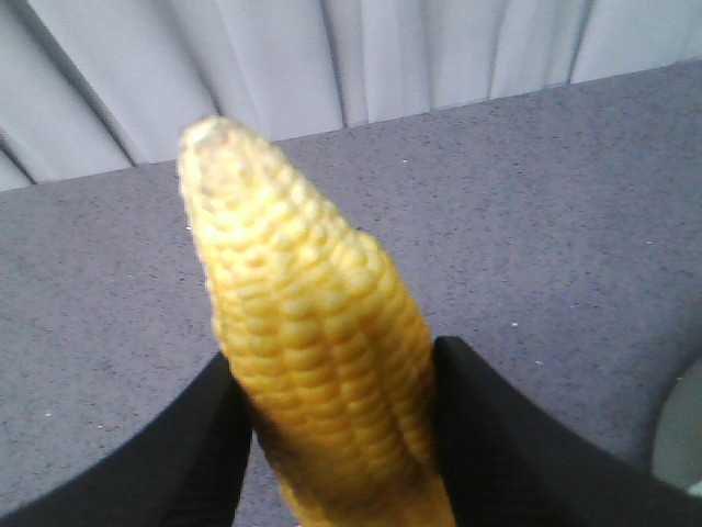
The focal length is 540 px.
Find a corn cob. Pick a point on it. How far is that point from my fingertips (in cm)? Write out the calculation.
Where the fingertips would meet: at (339, 375), depth ≈ 12.0 cm
Corn cob: at (323, 334), depth ≈ 9.4 cm
Forward = object depth - fingertip depth = 9.4 - 12.0 = -2.6 cm
Right of the fingertips ≈ -0.3 cm
Down from the fingertips ≈ -1.4 cm
Straight-line distance = sqrt(forward^2 + right^2 + down^2) = sqrt((-2.6)^2 + (-0.3)^2 + (-1.4)^2) = 3.0 cm
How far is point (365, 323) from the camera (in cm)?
9.6
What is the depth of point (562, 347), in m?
0.441
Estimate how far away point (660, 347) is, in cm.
42.8
